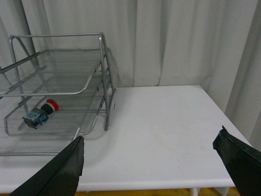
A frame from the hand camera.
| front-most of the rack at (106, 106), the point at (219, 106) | the rack at (106, 106) |
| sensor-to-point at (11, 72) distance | 506 mm |
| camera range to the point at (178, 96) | 664 mm |
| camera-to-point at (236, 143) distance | 83 mm |
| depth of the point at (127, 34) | 619 mm |
